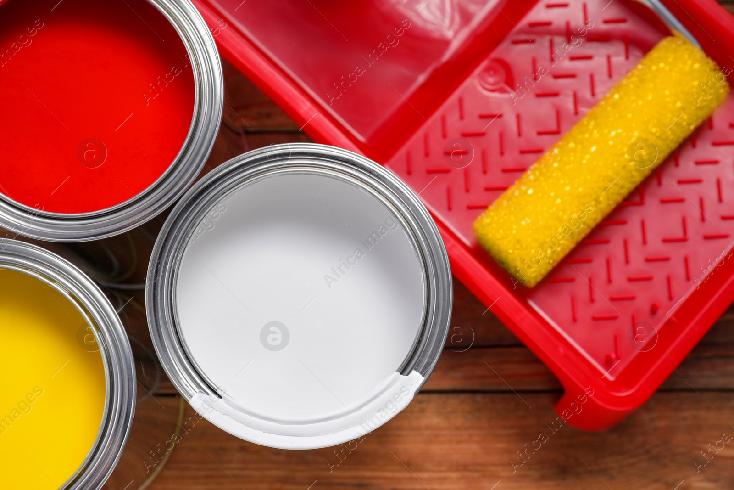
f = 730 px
<question>How far back from the lens is the yellow roller sleeve at pixel column 602, row 159? (in cm)</question>
<answer>Looks like 32.3 cm.</answer>
<question>Looking at this photo, what's the depth of the metal can rim at pixel column 269, row 167? (in cm)</question>
<answer>Roughly 26.4 cm from the viewpoint.</answer>
<question>what's the real distance the surface at column 43, row 156 to the surface at column 678, row 89
(in cm)</question>
<answer>Close to 26.6 cm.</answer>
<question>Taking 60 cm as the threshold, is the open paint can at pixel column 298, row 296 beyond it from the camera?</question>
<answer>Nope.</answer>
<question>Give the 3D distance separating the open paint can at pixel column 298, row 296 and the metal can rim at pixel column 269, row 167. (in cm)</question>
<answer>Approximately 4.9 cm.</answer>
<question>Quick one: depth of the surface at column 678, row 89? (in cm)</question>
<answer>About 32.3 cm from the camera.</answer>
